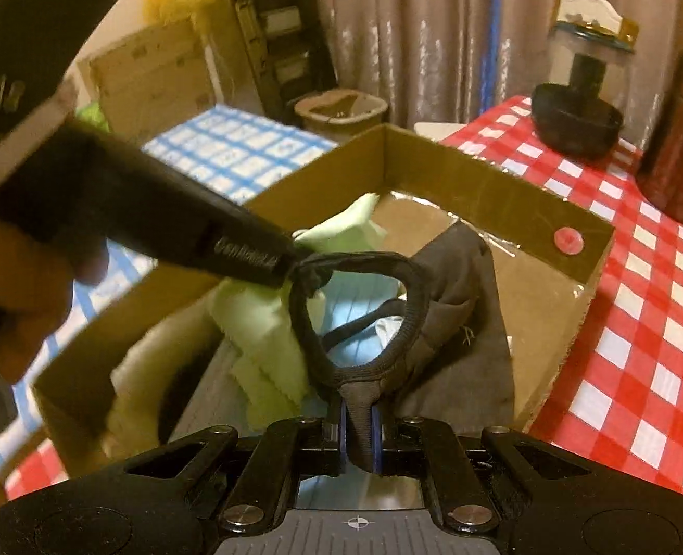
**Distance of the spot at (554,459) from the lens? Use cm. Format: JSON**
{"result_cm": 7}

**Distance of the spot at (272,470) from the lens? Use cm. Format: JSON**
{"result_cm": 7}

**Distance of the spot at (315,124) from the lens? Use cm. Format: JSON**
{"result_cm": 173}

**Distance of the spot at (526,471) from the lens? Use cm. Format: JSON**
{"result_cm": 7}

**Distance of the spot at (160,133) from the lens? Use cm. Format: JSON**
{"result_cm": 126}

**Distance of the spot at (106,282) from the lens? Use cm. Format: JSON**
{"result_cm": 74}

